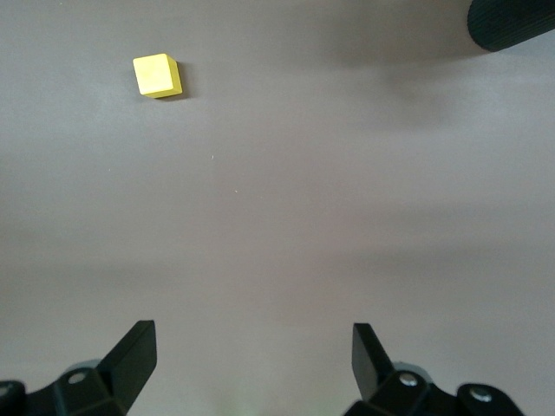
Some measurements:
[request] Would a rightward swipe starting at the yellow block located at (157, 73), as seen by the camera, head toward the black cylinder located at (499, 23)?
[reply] Yes
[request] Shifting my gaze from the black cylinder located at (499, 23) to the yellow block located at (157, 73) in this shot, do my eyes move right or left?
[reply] Left
